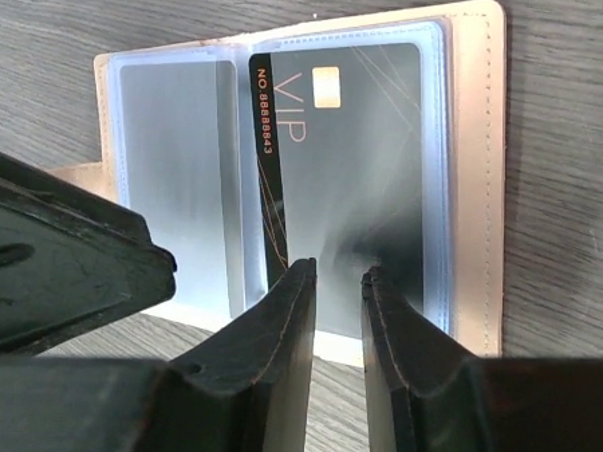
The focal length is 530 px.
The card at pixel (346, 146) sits 0.037 m from the gripper's fingertips.
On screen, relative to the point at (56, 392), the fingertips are higher.
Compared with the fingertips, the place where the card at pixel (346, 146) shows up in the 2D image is higher.
